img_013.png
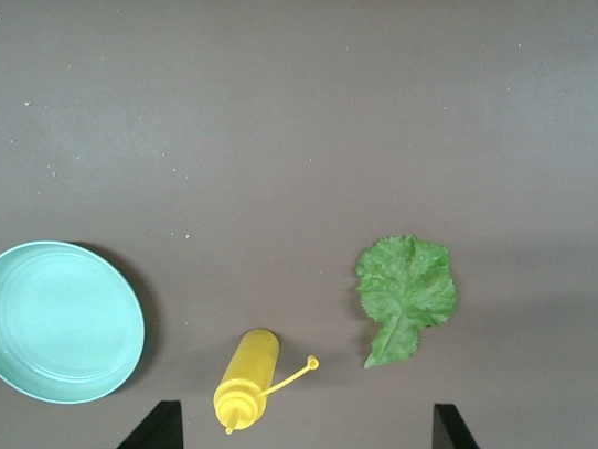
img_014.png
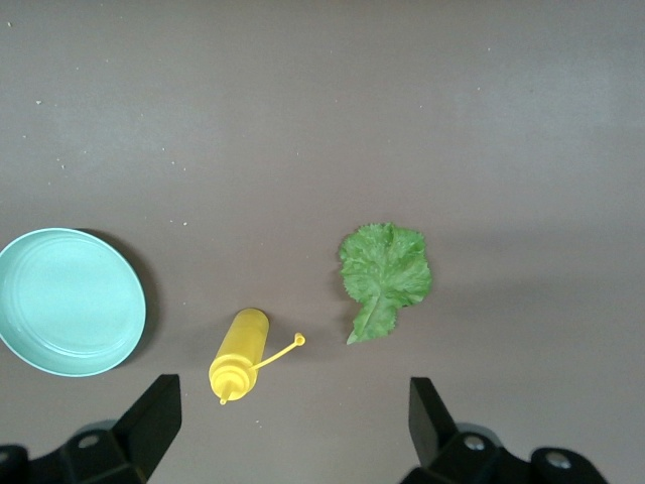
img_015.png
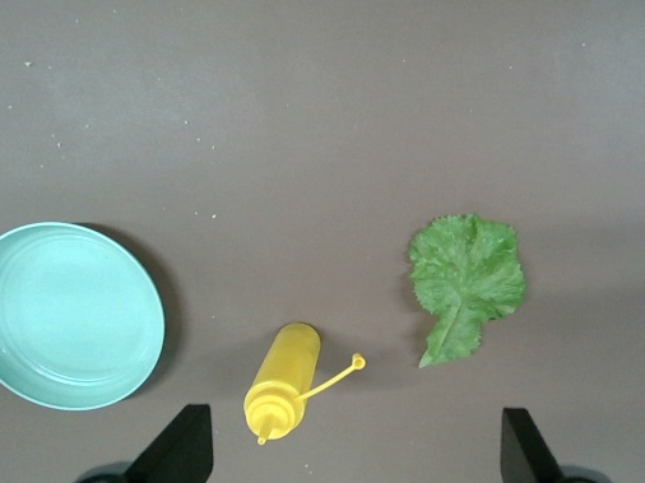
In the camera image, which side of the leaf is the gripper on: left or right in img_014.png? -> left
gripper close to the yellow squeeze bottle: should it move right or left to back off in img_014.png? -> right
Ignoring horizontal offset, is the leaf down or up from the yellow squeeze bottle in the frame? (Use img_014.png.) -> up
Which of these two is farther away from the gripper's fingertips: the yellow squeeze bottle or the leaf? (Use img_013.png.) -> leaf
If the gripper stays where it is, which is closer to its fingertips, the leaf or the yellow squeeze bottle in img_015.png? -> yellow squeeze bottle
